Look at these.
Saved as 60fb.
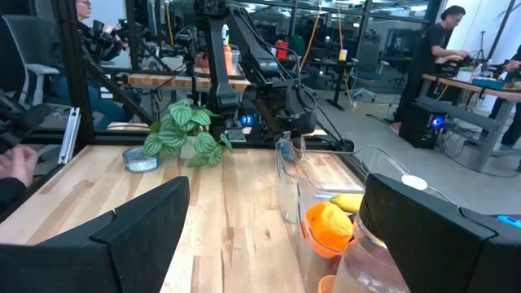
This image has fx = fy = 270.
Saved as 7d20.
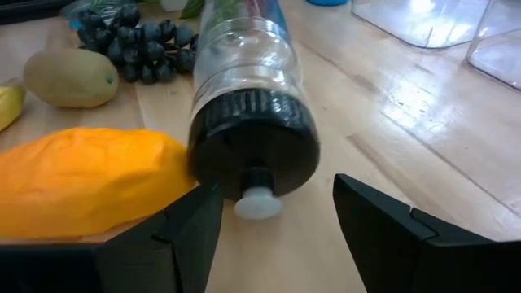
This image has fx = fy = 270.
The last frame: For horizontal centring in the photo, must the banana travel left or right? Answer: right
